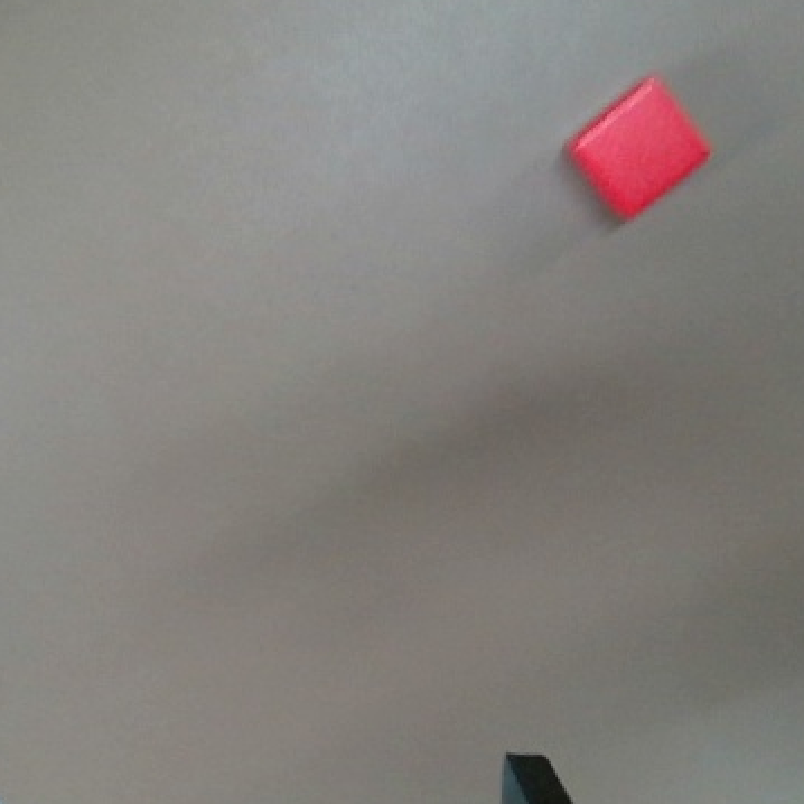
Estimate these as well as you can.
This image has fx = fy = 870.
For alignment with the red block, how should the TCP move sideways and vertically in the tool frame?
right: 177 mm / up: 186 mm
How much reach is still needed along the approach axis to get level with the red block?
~279 mm
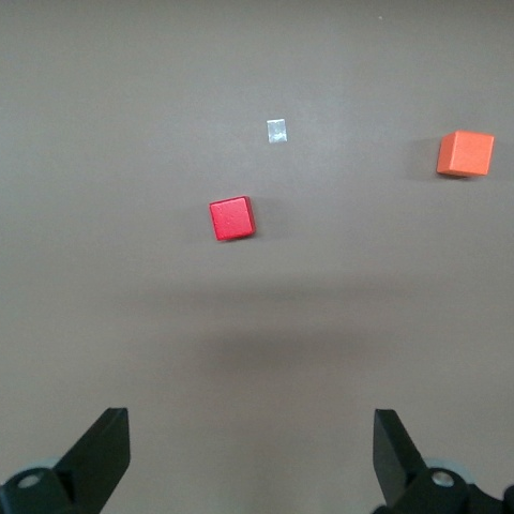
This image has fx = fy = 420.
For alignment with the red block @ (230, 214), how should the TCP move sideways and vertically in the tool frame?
left: 51 mm / up: 89 mm
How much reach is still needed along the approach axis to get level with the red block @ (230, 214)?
~374 mm
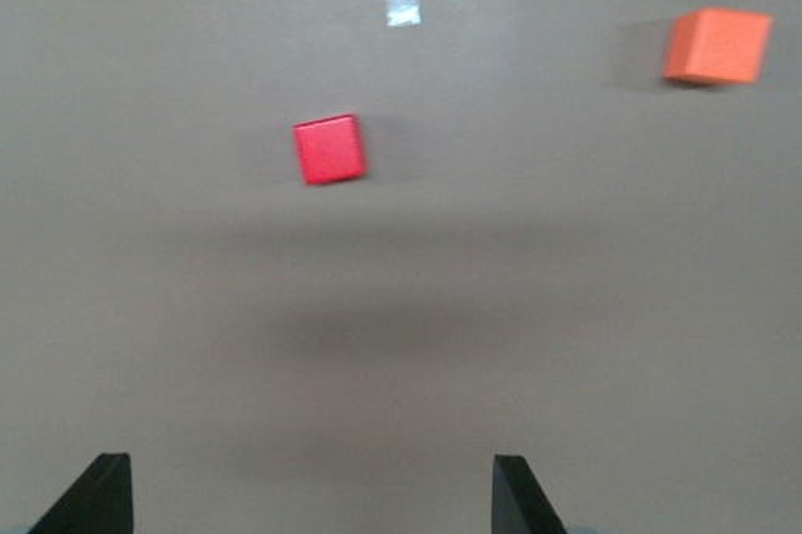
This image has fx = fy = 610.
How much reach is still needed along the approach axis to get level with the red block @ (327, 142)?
~335 mm
